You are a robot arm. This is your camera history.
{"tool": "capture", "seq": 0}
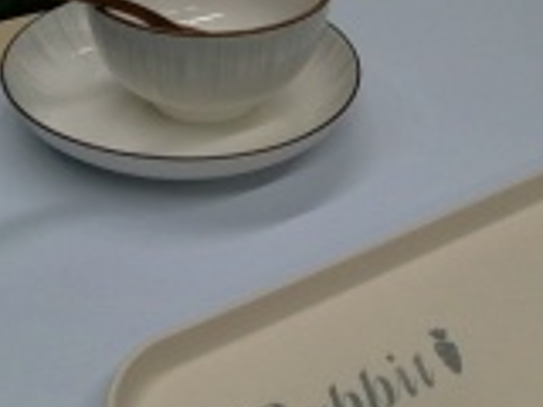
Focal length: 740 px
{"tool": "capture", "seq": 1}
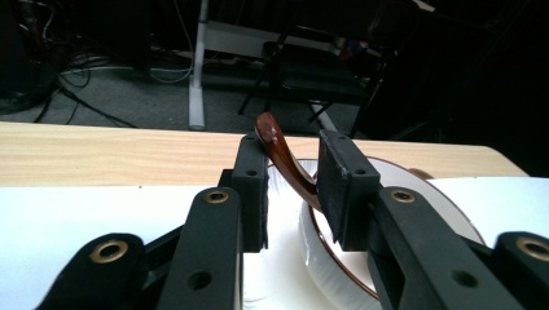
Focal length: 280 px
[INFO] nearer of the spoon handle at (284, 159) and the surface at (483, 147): spoon handle at (284, 159)
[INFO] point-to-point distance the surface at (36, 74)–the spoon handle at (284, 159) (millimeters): 1393
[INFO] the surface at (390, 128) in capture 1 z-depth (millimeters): 1372
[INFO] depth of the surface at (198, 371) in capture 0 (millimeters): 258
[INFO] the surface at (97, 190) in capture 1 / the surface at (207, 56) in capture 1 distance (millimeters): 1716
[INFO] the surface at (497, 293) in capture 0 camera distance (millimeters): 303
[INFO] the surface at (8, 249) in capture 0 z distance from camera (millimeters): 297
